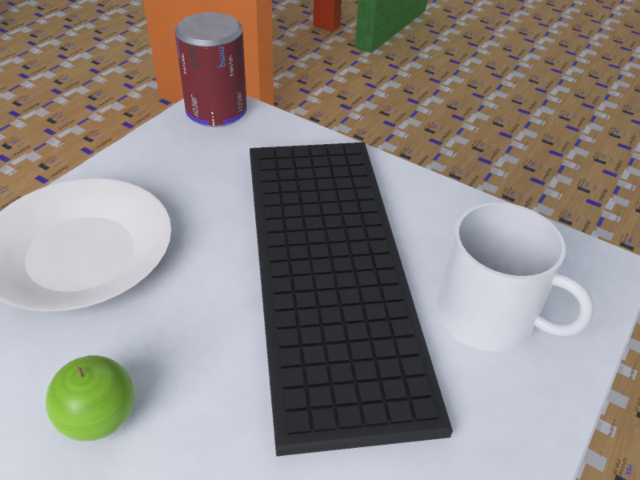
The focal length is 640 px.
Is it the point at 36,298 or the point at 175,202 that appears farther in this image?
the point at 175,202

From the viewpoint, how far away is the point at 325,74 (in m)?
2.303

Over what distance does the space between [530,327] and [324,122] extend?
64.36 inches

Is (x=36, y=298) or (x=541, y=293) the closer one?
(x=541, y=293)

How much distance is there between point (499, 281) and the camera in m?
0.474

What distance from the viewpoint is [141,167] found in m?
0.691

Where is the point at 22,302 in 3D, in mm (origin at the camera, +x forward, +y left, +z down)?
(527, 246, 52)

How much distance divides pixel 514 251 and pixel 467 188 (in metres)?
0.145

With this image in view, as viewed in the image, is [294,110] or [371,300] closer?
[371,300]

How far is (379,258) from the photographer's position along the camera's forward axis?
1.907ft

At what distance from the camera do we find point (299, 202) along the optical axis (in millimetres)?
637

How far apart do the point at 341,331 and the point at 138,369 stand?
166 mm

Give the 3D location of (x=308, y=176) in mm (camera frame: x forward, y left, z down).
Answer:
(663, 12, -66)

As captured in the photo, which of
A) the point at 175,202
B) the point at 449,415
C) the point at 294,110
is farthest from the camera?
the point at 294,110

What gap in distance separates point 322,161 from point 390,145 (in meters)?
1.359

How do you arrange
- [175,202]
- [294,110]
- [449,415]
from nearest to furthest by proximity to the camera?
1. [449,415]
2. [175,202]
3. [294,110]

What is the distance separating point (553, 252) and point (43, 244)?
1.498 feet

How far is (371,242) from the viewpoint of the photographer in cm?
59.7

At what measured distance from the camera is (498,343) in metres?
0.525

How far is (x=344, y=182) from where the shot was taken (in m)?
0.658

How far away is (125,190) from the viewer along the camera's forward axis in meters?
0.634

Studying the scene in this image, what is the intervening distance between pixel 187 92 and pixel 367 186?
240 millimetres

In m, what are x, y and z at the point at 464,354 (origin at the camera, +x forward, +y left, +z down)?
(0.530, -0.120, 0.095)
